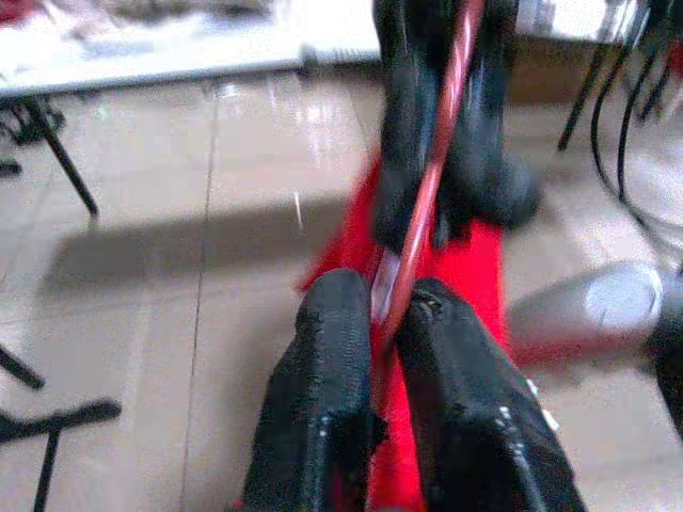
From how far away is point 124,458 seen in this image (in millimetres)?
895

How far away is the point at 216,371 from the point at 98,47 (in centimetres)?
69.7

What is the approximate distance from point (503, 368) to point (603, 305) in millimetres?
348

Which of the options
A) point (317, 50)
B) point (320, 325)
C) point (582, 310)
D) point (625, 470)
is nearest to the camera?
point (320, 325)

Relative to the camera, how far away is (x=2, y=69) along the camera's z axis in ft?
1.587

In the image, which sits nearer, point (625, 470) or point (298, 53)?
point (298, 53)

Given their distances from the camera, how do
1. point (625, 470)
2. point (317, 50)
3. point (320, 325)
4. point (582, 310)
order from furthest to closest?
point (625, 470) > point (317, 50) > point (582, 310) > point (320, 325)

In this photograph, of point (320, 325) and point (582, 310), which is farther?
point (582, 310)

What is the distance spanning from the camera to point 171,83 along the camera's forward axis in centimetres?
50.7

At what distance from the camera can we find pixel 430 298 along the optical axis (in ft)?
0.258

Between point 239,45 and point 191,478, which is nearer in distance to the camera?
point 239,45

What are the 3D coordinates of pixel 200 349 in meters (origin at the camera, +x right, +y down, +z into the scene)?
(-0.343, 0.221, 1.022)

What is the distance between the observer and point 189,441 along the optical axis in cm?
90.5

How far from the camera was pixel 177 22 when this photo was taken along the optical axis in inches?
20.92

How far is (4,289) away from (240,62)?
44.00 inches

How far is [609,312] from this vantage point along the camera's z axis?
1.154 feet

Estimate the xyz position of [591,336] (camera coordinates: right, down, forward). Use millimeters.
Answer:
(205, 67, 360)

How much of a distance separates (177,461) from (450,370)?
3.229 ft

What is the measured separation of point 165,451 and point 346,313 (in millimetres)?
989

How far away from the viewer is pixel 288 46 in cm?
48.6

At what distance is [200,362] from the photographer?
3.290 ft

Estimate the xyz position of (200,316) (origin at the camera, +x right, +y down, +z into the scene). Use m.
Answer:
(-0.362, 0.151, 1.080)

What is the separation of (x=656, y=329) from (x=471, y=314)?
0.342 metres
